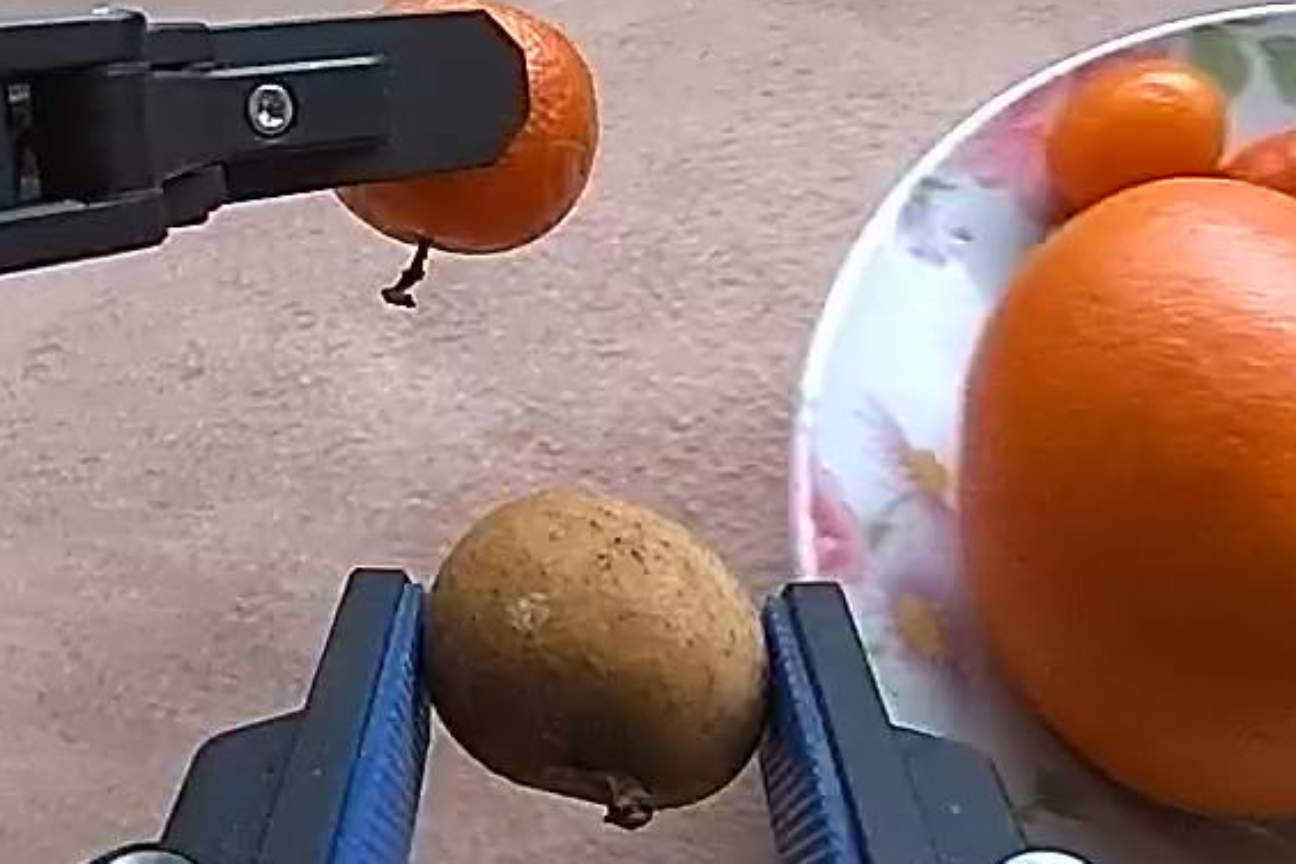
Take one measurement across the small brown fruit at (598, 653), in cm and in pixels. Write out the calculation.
Actual size ≈ 2.5 cm
Opposite edges: (544, 788), (655, 514)
Apparent size = √((655 − 544)² + (788 − 514)²) = 296 px
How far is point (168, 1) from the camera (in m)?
0.375
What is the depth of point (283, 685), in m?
0.209
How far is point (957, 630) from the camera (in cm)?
16.7
